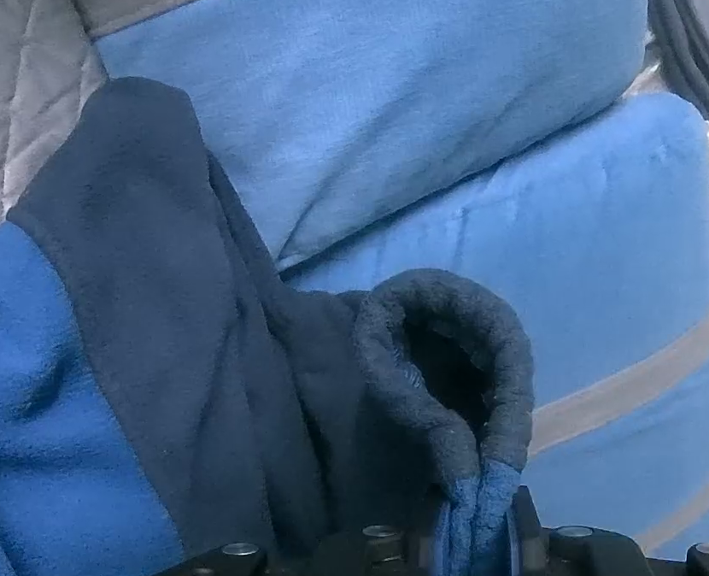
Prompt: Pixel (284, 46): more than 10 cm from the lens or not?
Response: yes

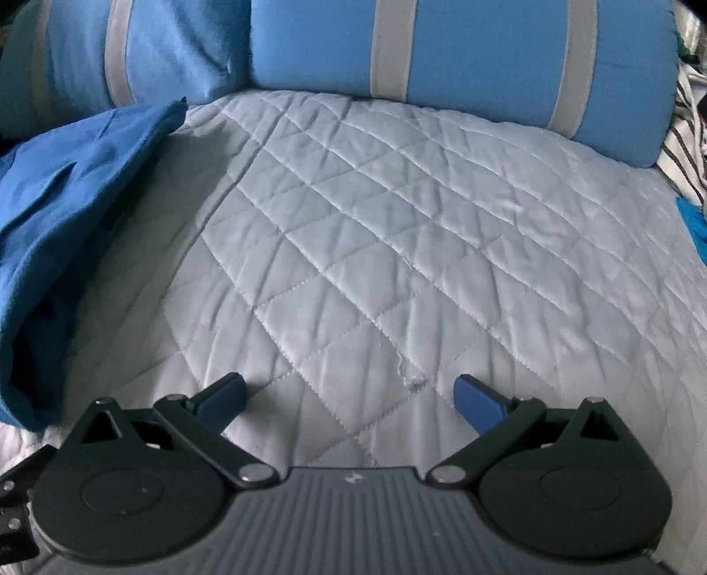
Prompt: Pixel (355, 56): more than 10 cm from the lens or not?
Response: yes

